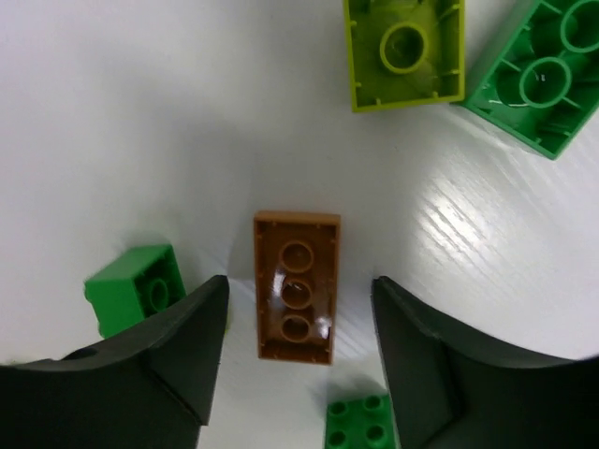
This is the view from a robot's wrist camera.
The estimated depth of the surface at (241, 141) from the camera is 14 centimeters.
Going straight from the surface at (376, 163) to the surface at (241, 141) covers 5 centimeters.
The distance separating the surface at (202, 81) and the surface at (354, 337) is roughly 12 centimeters.
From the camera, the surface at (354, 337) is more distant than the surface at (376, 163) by 3 centimeters.
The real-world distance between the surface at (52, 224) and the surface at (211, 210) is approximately 7 centimeters.
